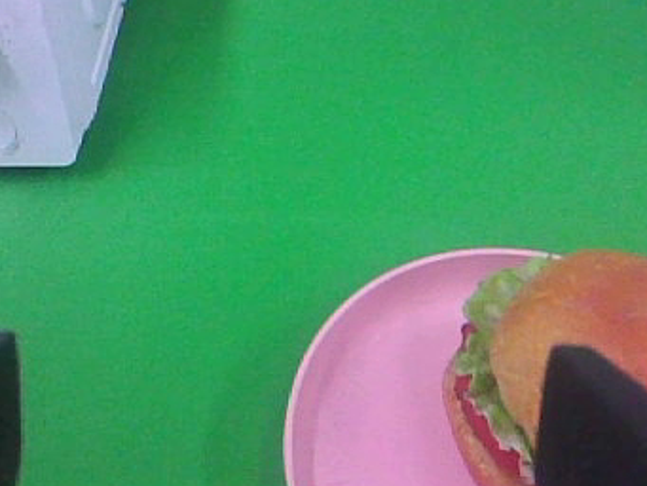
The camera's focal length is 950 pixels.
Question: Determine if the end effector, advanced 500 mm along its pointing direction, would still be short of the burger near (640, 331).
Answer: No.

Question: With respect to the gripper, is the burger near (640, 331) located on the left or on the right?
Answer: Right.

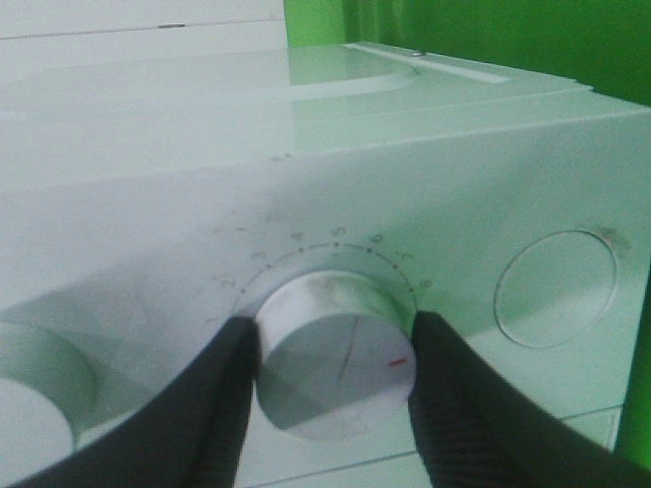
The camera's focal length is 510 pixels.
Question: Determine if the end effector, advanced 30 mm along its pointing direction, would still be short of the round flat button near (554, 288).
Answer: No.

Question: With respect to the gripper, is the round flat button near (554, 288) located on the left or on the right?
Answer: Right.

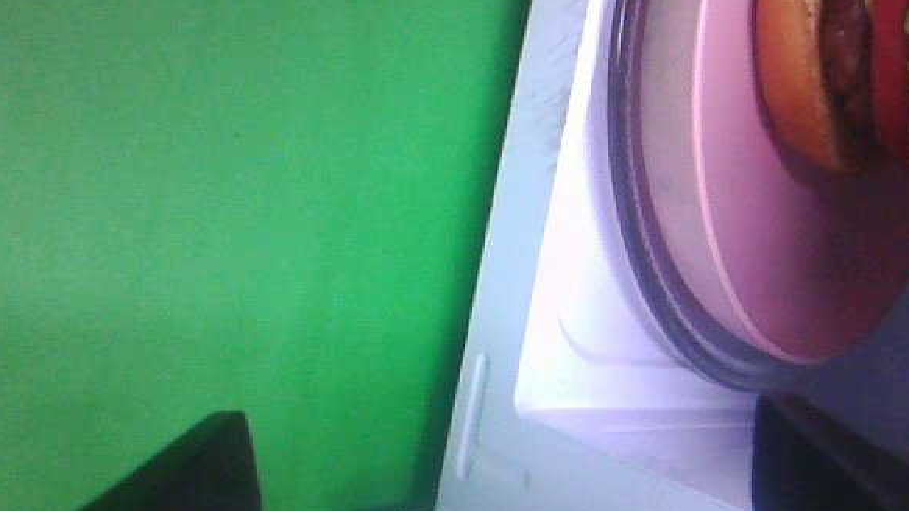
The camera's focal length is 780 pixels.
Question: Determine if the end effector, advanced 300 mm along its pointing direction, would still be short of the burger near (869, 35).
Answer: No.

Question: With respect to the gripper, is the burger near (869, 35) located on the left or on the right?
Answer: Right.

